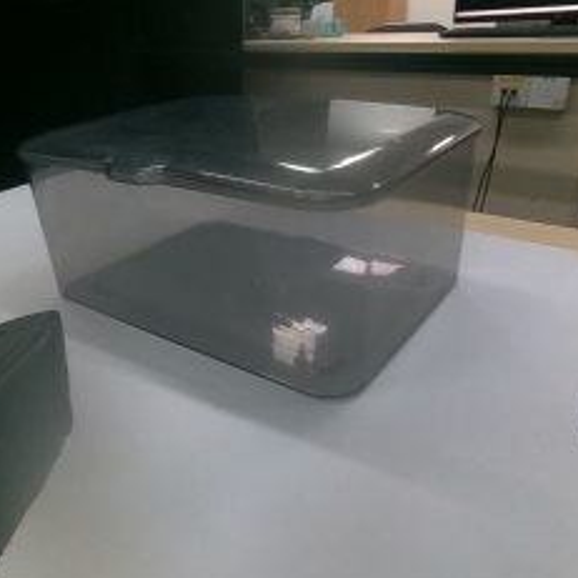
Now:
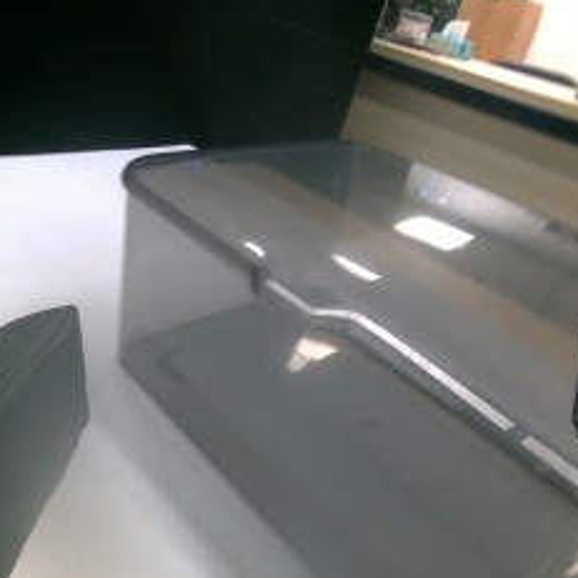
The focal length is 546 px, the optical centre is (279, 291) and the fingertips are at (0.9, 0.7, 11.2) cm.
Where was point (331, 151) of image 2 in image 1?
[188, 103]
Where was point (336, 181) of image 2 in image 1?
[190, 112]
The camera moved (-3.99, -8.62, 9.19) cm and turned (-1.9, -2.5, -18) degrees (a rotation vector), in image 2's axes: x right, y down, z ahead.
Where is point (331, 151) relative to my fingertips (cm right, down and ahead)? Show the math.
In image 1: (188, 103)
Lens distortion: small
Corrected for the turn = (188, 103) rotated by (1.9, 2.5, 18) degrees = (277, 68)
Disparity in y = 68 - 151 = -83 px
Pixels from centre = 68 - 291 = -223 px
Depth = (focal length * move down - pixels from centre * move ahead) / disparity = (546 * (-8.62) - (-223) * 9.19) / (-83) = (-4706.52 - (-2049.37)) / (-83) = -2657.15 / (-83) = 32.0 cm
Right of the camera = (x - centre x) * depth / focal length = (331 - 279) * 32.0 / 546 = 3.0 cm
Down from the camera = (y - centre y) * depth / focal length = (151 - 291) * 32.0 / 546 = -8.2 cm
Offset = (right, down, depth) - fingertips = (3.0, -8.2, 32.0) - (0.9, 0.7, 11.2) = (2.1, -8.9, 20.8) cm
Between the fingers? no
